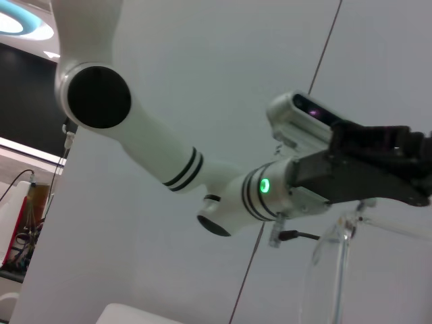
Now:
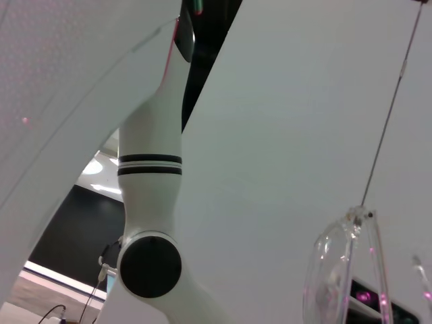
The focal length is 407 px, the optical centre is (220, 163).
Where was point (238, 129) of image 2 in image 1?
out of view
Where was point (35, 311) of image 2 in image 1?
[4, 180]
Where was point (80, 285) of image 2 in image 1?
[46, 155]
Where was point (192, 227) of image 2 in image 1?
[147, 79]
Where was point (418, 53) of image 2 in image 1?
out of view
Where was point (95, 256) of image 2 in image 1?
[58, 125]
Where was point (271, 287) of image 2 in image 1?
[228, 135]
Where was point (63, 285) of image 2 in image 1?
[28, 155]
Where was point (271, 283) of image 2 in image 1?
[228, 132]
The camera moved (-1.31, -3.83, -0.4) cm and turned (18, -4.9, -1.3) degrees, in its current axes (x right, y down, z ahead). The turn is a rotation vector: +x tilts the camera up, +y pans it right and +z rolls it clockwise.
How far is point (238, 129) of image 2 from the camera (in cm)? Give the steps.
Same point in image 1: out of view, so can't triangulate
Estimated depth ≈ 85.5 cm
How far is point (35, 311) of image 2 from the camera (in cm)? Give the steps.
Same point in image 1: (4, 180)
Lens distortion: small
Without the rotation = (4, 180) rotated by (-18, 4.9, 1.3) degrees = (33, 306)
Disparity in y = 306 - 311 = -5 px, too small to triangulate
Estimated depth ≈ 511.2 cm
